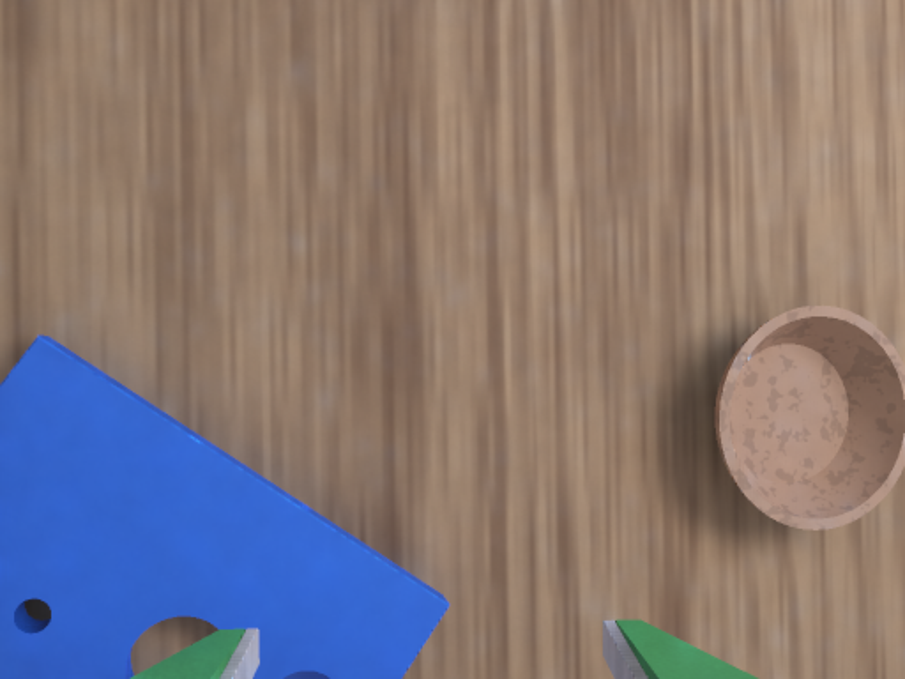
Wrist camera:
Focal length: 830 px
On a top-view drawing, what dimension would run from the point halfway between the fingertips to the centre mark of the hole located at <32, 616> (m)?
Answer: 0.082
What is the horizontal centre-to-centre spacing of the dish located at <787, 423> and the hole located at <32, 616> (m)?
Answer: 0.204
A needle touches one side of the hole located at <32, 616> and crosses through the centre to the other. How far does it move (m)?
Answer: 0.008
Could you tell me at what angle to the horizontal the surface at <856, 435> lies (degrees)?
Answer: 55
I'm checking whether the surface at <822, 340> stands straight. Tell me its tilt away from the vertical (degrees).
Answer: 34
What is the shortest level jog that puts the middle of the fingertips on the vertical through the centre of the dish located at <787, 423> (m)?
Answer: 0.123
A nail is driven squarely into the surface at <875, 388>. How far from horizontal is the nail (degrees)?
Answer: 30
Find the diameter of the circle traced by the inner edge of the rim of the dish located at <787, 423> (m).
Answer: 0.055
